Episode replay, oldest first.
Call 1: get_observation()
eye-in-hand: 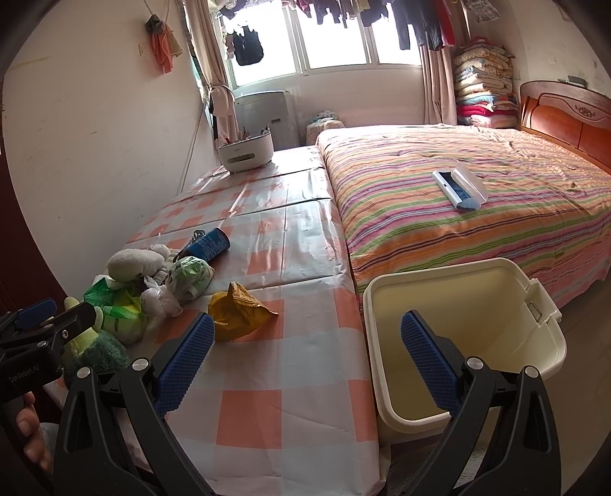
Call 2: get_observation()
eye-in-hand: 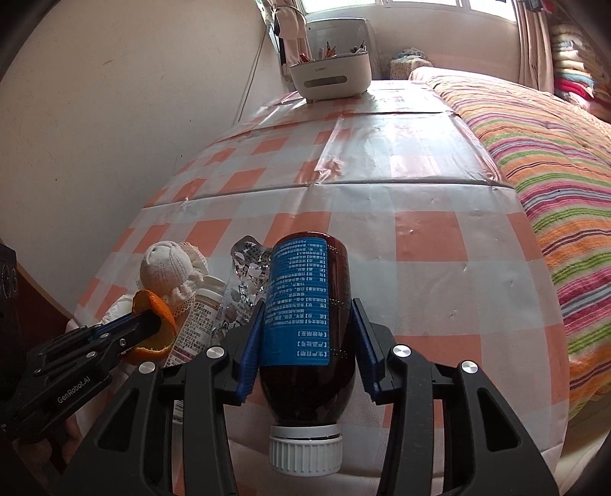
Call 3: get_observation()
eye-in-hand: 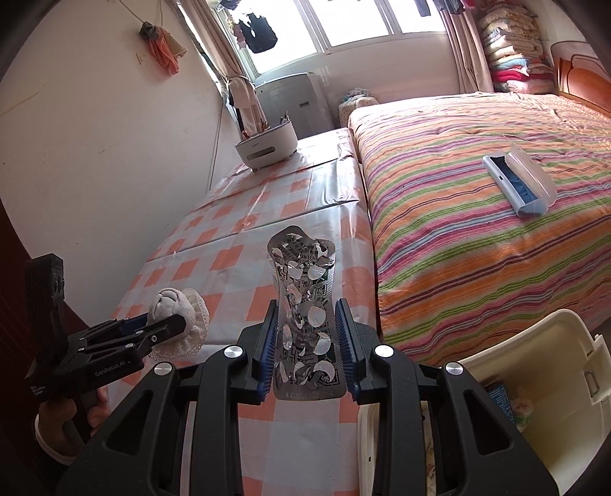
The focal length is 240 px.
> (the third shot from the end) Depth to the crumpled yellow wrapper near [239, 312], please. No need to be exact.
Around 21 cm
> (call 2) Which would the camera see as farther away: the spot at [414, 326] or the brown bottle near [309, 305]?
The spot at [414, 326]
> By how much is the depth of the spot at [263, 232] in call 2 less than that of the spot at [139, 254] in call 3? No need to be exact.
48 cm
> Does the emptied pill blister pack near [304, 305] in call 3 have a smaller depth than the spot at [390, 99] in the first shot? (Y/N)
Y
